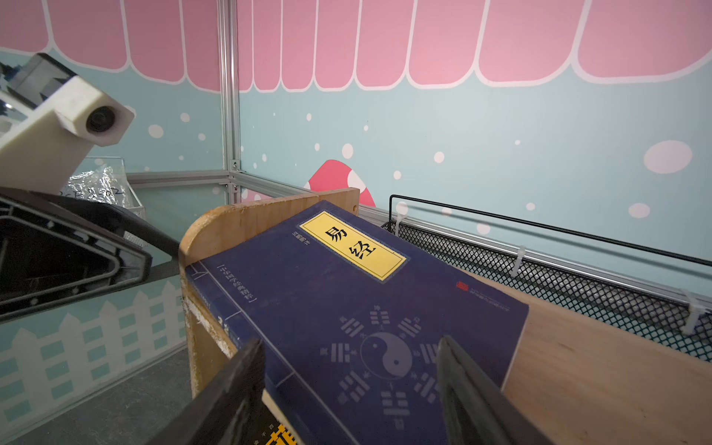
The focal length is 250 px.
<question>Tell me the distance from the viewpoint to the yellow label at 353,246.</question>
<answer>That's 20.3 centimeters.</answer>
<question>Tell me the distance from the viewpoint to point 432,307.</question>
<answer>That's 15.5 centimeters.</answer>
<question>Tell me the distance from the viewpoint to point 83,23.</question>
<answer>That's 46.0 centimeters.</answer>
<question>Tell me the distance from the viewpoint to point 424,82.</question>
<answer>That's 39.2 centimeters.</answer>
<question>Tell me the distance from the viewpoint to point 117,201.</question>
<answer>That's 46.8 centimeters.</answer>
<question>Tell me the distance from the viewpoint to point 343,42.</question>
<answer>That's 46.9 centimeters.</answer>
